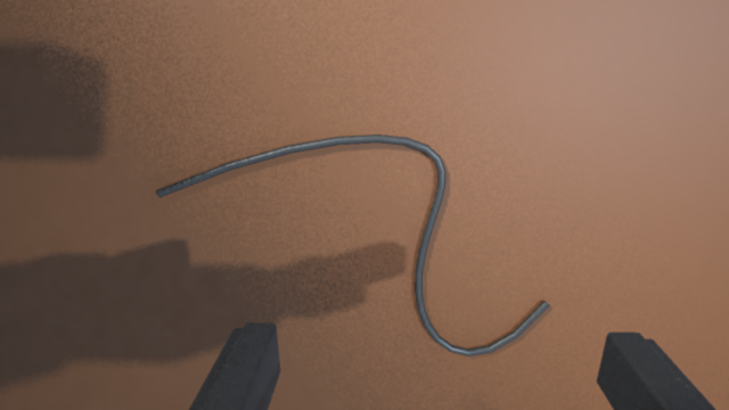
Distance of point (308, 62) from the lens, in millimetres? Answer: 169 mm
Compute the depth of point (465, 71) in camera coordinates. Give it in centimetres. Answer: 16.7 cm
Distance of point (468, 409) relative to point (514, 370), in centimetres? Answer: 3.2 cm
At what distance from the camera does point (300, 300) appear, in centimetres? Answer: 20.4 cm
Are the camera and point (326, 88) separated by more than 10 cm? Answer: Yes
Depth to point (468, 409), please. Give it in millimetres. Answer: 221 mm
